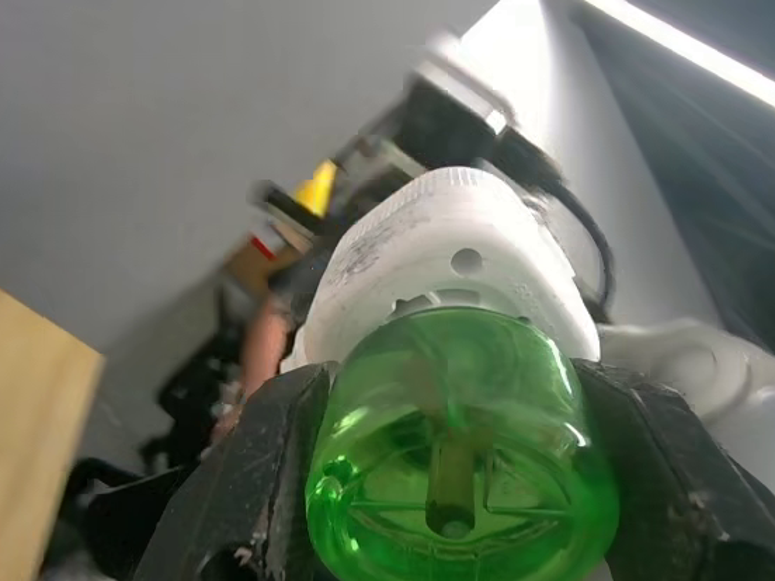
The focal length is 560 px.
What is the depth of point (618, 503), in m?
0.076
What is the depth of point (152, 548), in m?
0.062
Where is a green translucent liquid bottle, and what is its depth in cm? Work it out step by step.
Location: (464, 498)
Endpoints: (306, 502), (587, 431)
Span in the image = √((587 - 306)² + (502 - 431)²) = 290 px
Physical span ≈ 4.0 cm
Depth = focal length · physical span / span in the image = 560 · 4.0 / 290 = 7.7 cm
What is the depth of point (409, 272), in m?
0.110
